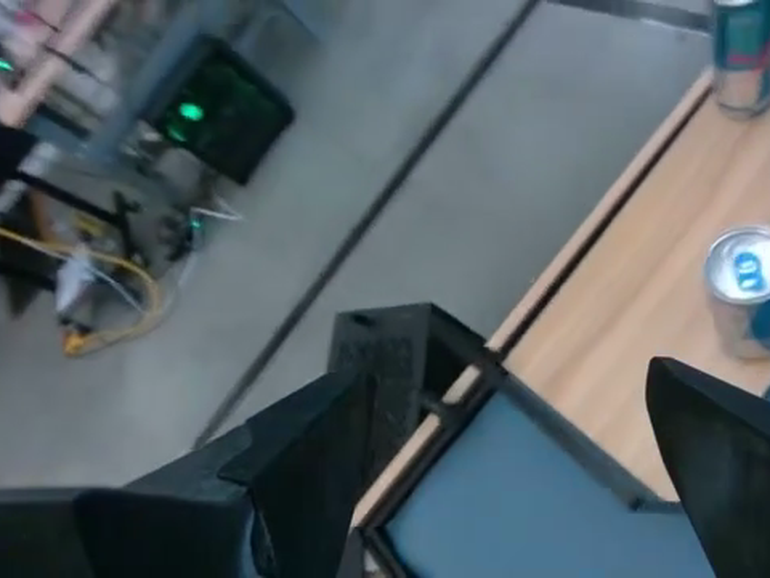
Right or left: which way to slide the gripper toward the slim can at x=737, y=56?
Right, as far as I can tell.
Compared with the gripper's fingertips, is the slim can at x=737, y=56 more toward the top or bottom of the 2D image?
The slim can at x=737, y=56 is nearer the top of the 2D image than the gripper's fingertips.
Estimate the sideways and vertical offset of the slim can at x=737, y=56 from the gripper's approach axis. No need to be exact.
The gripper should go 0.21 m to the right and 0.09 m up.
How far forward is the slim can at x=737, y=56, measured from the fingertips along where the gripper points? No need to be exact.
That'd be 0.37 m.
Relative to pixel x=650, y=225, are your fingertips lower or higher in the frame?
In the frame, the fingertips appear lower than pixel x=650, y=225.
